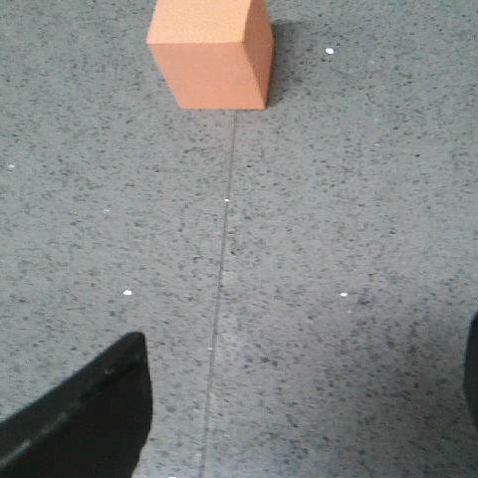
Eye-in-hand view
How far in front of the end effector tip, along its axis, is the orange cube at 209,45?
around 20.8 cm
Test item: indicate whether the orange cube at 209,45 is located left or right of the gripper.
left
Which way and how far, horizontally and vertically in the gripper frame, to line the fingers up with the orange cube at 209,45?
left 5.6 cm, up 6.9 cm
